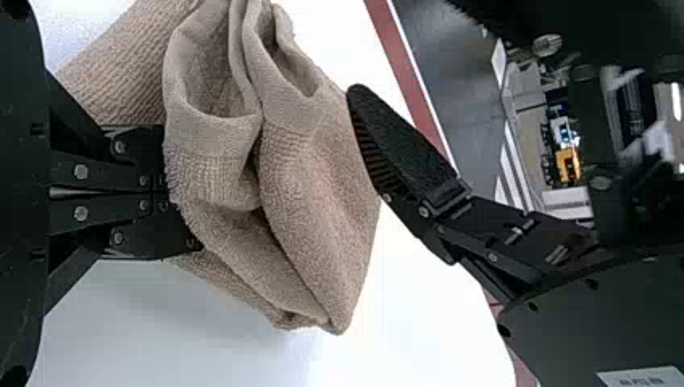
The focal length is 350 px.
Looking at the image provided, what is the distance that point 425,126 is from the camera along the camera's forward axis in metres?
2.838

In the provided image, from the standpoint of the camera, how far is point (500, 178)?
480.3 centimetres

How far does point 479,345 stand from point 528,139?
7867 millimetres

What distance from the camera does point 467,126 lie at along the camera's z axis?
391.1 centimetres

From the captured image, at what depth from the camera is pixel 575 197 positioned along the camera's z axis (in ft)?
21.473

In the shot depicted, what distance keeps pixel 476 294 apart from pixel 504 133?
584.5cm

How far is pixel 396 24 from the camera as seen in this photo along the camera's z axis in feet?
8.909

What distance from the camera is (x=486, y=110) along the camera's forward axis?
16.188 ft

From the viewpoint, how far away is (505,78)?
6.768m

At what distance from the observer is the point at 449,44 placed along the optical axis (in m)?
3.957

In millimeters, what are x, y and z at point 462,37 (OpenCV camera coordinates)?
(1584, -2037, 4586)

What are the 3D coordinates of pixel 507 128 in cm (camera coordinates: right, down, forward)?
(281.7, -109.1, 593.6)

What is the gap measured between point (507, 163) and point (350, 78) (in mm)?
5502

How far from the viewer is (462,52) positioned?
443.4 centimetres

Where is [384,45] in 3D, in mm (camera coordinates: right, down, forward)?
(302, -1036, 2469)
